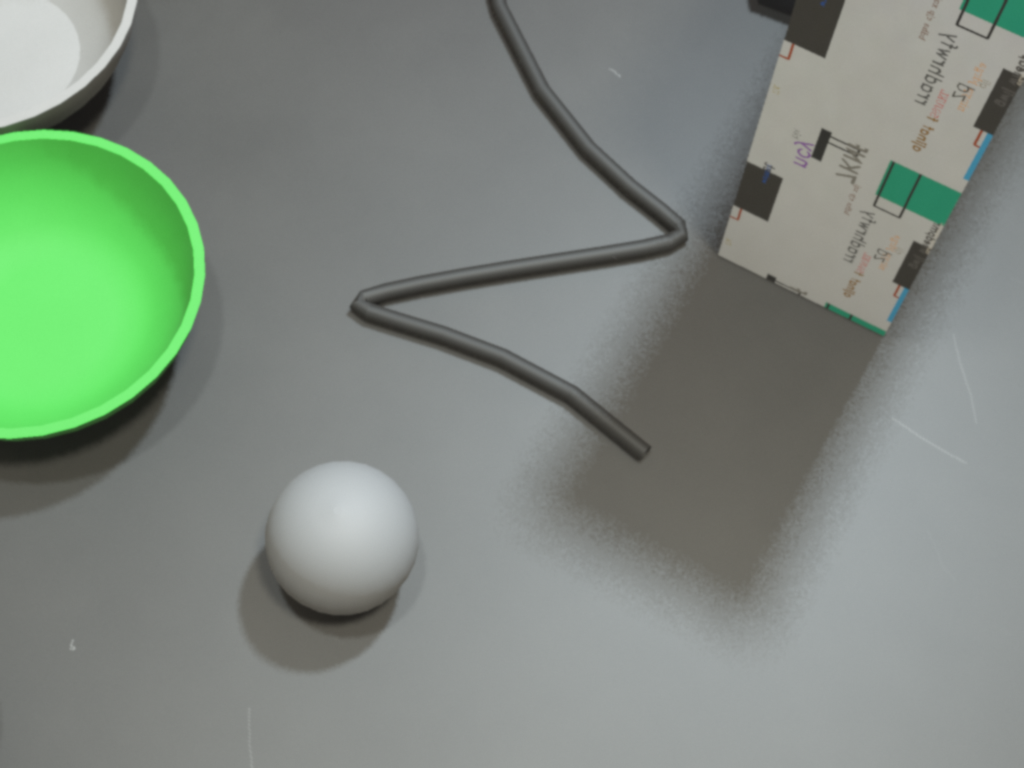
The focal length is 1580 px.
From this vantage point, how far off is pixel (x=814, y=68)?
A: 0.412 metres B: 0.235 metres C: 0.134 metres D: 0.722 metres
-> A
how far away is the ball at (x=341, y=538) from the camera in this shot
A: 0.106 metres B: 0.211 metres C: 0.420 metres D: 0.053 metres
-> C
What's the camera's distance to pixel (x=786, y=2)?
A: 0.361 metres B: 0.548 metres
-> B
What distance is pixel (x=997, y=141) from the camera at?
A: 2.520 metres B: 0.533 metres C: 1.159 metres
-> B
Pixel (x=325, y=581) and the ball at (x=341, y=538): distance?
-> 0.013 metres
